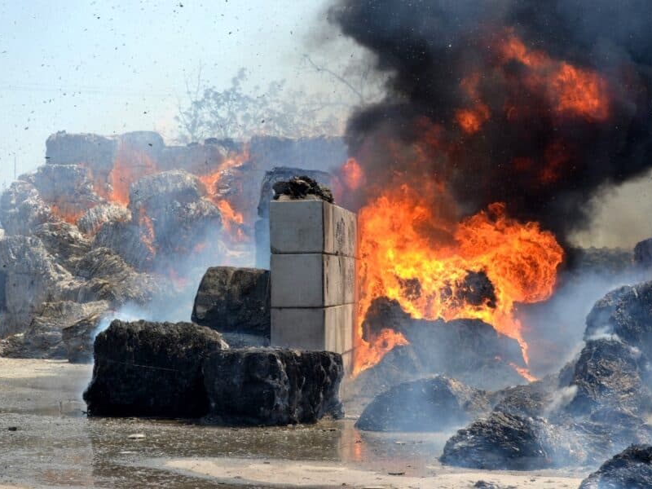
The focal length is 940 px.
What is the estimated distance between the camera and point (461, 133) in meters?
22.0

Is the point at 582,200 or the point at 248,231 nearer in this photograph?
the point at 582,200

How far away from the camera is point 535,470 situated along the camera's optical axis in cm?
930

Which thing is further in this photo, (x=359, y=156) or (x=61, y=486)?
(x=359, y=156)

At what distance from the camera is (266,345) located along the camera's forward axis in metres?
14.5

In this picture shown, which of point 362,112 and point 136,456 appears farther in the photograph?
point 362,112

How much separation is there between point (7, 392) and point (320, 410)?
17.2ft

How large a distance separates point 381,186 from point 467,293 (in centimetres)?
357

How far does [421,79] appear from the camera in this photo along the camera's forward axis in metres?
22.9

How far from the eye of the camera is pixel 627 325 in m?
13.8

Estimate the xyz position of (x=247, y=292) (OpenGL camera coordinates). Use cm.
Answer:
(-126, -78, -1514)

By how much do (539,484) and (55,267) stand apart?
21964 mm

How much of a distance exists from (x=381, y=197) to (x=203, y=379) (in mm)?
9390

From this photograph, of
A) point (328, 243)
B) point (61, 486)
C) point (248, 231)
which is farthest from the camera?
point (248, 231)

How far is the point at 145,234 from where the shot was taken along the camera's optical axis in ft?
107

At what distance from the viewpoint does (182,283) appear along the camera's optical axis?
30973mm

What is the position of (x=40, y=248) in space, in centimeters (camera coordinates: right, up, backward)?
(-832, -13, -2737)

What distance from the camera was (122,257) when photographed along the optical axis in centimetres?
3136

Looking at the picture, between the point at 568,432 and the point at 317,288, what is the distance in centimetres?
513

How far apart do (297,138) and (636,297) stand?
33.8m

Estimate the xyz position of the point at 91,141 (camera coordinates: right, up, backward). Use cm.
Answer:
(-1077, 474, -4320)

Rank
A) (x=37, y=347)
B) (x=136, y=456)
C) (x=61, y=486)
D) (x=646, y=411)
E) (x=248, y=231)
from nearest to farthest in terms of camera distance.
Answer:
1. (x=61, y=486)
2. (x=136, y=456)
3. (x=646, y=411)
4. (x=37, y=347)
5. (x=248, y=231)

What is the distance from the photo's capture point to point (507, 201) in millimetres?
21775
